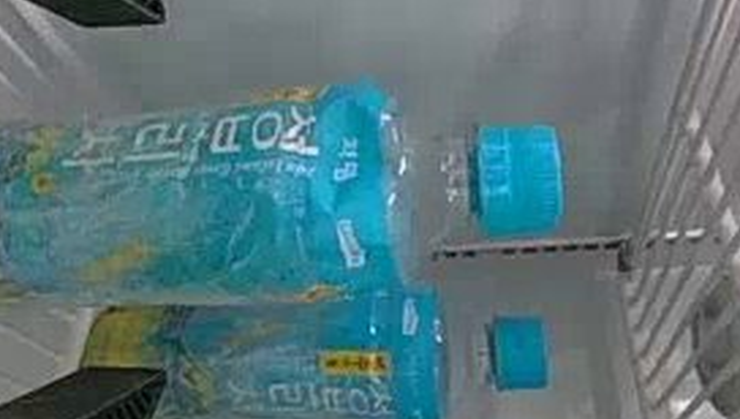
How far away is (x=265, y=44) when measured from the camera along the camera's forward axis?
0.27 m

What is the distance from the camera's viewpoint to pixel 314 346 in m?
0.25

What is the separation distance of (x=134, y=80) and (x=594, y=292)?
32.3cm

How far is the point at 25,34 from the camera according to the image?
25.2 centimetres

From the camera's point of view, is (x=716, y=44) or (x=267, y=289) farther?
(x=716, y=44)

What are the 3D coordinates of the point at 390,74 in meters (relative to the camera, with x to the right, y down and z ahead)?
(0.010, -0.066, 0.285)

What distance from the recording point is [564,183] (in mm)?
354

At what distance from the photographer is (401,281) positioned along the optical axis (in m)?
0.16

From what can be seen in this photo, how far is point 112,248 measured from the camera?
0.16 metres

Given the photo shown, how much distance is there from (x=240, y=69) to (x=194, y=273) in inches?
6.05

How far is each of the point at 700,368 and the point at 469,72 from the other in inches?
6.87

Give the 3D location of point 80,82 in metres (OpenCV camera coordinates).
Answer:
(-0.139, -0.061, 0.283)

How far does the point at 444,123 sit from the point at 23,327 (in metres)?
0.22

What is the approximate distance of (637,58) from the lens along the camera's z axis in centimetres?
27.0

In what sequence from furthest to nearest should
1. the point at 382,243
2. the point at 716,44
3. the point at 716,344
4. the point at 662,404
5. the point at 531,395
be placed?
the point at 531,395 → the point at 662,404 → the point at 716,344 → the point at 716,44 → the point at 382,243

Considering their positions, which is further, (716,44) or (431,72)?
(431,72)

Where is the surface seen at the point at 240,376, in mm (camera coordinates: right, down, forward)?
(-54, 70, 251)

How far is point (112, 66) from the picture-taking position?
28.7cm

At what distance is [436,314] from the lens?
0.25m

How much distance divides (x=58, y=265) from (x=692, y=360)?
10.39 inches

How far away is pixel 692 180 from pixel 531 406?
0.654ft

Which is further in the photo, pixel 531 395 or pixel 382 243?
pixel 531 395

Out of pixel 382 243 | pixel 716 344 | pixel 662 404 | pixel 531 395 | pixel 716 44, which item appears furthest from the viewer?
pixel 531 395
